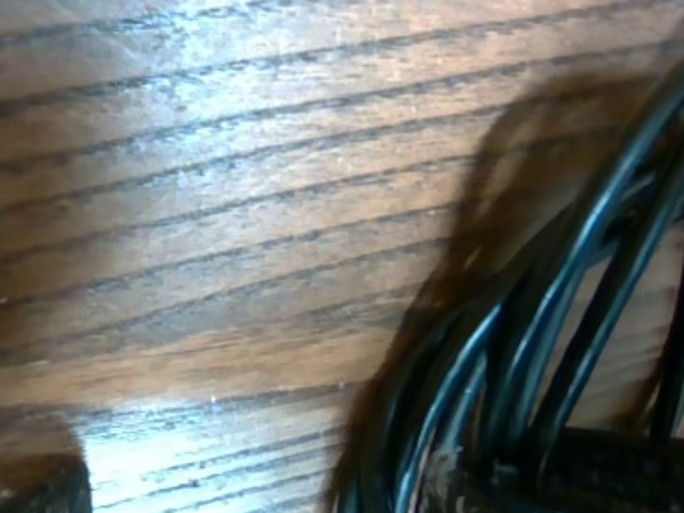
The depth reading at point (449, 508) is 8.5 centimetres.
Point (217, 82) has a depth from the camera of 8.4 centimetres.
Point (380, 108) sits 9.7 centimetres from the camera.
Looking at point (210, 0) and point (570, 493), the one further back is point (570, 493).
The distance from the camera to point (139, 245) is 8.4 centimetres.
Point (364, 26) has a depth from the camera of 9.2 centimetres.
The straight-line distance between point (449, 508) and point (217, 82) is 6.8 centimetres.
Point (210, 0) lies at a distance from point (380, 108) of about 3.1 centimetres.
